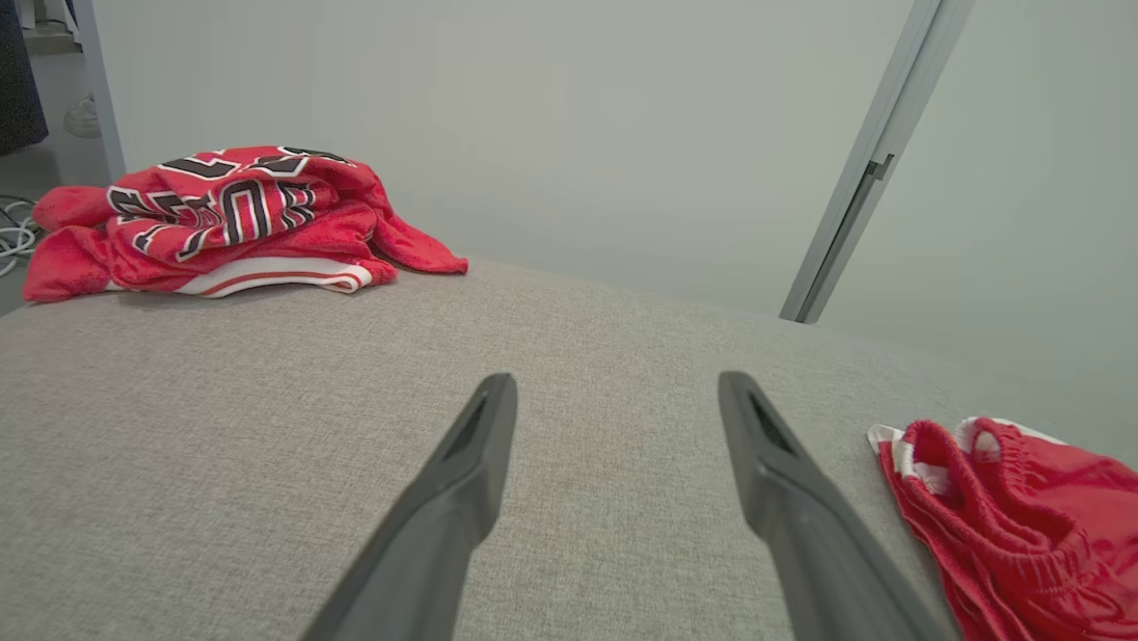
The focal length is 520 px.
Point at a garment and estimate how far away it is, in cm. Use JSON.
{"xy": [229, 220], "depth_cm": 27.6}
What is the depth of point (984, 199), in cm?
67.7
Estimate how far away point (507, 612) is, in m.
0.18
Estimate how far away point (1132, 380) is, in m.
0.80
